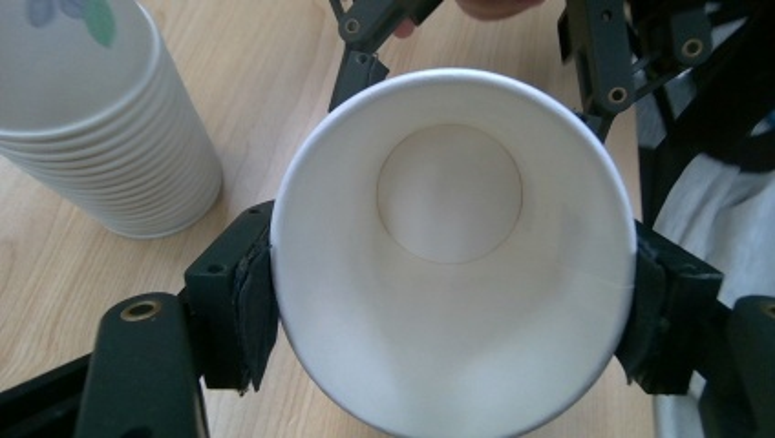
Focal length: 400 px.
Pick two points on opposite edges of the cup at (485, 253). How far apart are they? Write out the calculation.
Physical size: about 7.1 cm
Opposite edges: (273, 253), (635, 253)
Size in pixels = 635 - 273 = 362 px
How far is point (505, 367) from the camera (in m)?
0.091
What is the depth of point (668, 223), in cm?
26.2
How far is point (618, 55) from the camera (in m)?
0.119
